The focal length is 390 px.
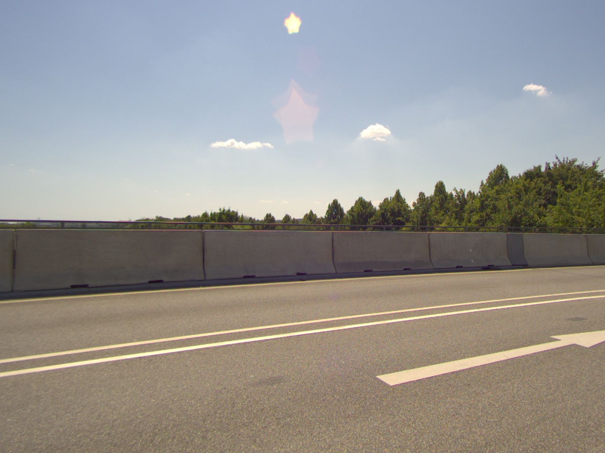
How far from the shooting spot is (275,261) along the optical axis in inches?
399

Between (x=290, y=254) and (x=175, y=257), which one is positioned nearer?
(x=175, y=257)

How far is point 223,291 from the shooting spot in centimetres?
796

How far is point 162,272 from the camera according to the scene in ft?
29.1

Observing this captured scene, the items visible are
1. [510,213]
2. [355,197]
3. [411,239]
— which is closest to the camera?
[411,239]

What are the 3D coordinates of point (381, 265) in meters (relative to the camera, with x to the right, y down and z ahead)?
(2.33, 1.09, 11.46)

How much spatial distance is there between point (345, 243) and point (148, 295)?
557cm

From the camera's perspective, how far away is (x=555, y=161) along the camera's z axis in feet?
99.0

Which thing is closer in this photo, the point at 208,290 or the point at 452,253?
the point at 208,290

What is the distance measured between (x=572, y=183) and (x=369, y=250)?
1000 inches

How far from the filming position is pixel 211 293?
24.8ft

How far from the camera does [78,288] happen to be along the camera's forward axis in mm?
8054

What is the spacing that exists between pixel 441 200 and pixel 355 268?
44372 millimetres

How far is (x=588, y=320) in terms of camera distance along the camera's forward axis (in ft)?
19.4

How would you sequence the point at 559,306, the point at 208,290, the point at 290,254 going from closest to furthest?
the point at 559,306, the point at 208,290, the point at 290,254

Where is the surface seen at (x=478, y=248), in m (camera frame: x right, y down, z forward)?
(6.06, 0.73, 13.22)

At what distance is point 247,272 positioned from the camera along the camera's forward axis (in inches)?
383

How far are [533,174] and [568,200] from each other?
9.64m

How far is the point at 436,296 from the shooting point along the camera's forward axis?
7690 mm

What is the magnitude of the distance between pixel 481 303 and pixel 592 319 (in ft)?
5.40

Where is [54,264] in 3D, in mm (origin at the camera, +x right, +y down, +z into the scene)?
(-4868, 714, 8072)

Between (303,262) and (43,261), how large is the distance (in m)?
5.68
